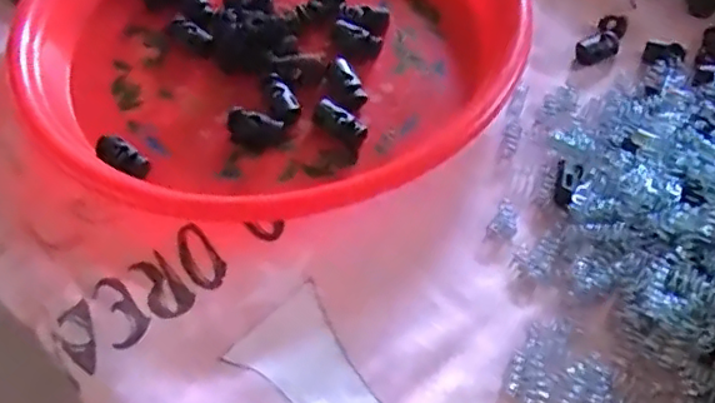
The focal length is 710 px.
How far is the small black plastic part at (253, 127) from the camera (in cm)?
33.2
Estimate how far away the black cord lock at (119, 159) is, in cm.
32.8
